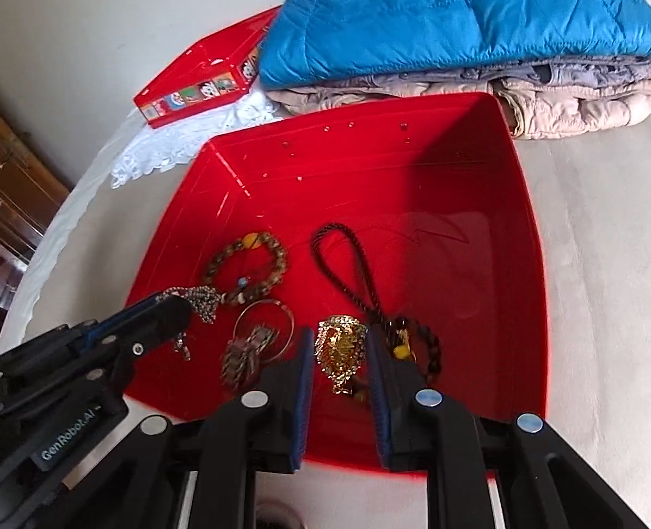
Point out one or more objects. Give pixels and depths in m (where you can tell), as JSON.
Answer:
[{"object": "silver chain", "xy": [198, 301]}, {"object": "big red box", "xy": [530, 227], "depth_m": 0.133}, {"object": "brown bead bracelet", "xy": [249, 266]}, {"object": "dark braided cord", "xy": [351, 265]}, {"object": "folded blue jacket", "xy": [465, 10], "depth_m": 0.223}, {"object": "small red tin", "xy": [209, 69], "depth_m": 0.381}]

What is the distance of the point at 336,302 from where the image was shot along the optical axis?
0.227 meters

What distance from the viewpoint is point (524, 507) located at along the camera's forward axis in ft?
0.148

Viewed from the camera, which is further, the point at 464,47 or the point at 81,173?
the point at 81,173

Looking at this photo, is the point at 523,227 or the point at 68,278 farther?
the point at 68,278

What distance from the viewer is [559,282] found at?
17.3 centimetres

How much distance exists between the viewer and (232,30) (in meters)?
0.529

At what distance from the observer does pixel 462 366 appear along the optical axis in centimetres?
17.5

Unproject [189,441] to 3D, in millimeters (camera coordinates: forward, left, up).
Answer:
(68, 33, -43)

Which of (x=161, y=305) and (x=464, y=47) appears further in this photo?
(x=464, y=47)

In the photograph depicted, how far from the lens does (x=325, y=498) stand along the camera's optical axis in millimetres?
160

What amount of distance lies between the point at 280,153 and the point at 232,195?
0.067m

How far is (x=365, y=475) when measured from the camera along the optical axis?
16.1 centimetres

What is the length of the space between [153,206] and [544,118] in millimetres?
442

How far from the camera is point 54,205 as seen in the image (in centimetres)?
116.5

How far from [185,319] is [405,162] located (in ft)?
0.682

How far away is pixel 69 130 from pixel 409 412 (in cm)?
138.2

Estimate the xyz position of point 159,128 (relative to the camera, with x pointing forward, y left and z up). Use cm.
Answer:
(47.0, 27.7, 22.0)
